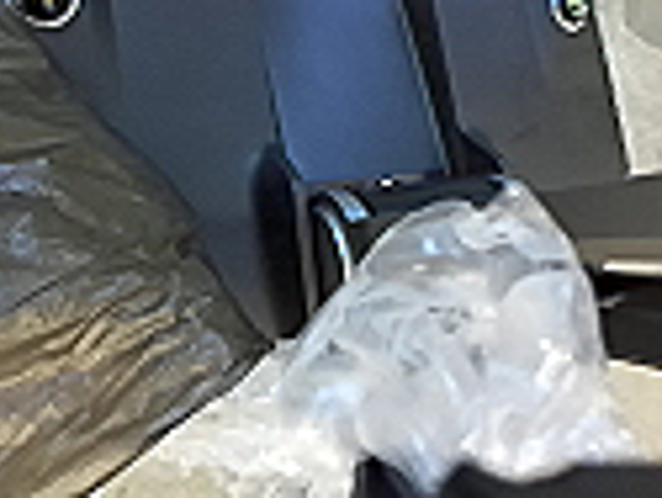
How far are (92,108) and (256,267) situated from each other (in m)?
0.182

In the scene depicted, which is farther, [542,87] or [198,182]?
[542,87]

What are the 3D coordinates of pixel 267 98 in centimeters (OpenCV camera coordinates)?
(-5.7, -13.4, 42.3)

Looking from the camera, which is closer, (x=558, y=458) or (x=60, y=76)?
(x=558, y=458)

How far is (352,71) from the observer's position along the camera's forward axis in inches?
19.60

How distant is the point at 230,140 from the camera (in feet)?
1.338

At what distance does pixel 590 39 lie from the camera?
0.576 m

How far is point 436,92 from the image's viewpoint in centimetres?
51.7

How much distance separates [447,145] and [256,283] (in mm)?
260

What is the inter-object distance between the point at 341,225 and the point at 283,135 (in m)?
0.137

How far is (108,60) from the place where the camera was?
1.245ft

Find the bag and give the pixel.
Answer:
[7,294]

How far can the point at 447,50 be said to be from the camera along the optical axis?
50.4 cm

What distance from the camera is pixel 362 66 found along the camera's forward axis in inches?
19.82

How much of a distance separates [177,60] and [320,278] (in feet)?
0.719

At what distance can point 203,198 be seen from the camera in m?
0.395

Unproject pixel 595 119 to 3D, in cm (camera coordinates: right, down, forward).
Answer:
(30.8, -15.2, 57.8)
